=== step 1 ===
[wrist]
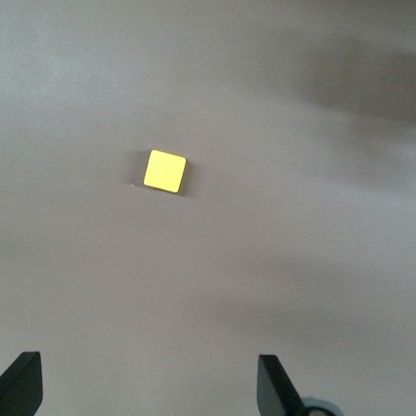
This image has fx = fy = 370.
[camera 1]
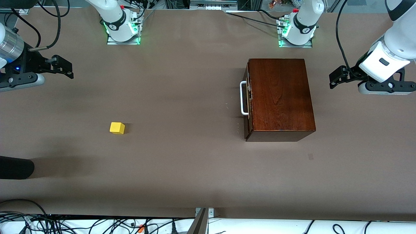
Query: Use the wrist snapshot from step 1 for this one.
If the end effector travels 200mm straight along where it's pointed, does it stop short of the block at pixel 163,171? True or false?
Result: True
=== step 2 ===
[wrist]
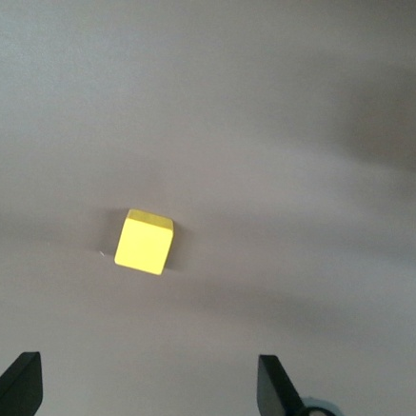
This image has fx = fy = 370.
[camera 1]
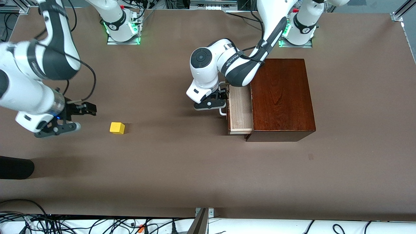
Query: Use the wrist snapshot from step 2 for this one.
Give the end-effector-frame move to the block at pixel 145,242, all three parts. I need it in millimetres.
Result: Left 20mm; up 23mm; forward 212mm
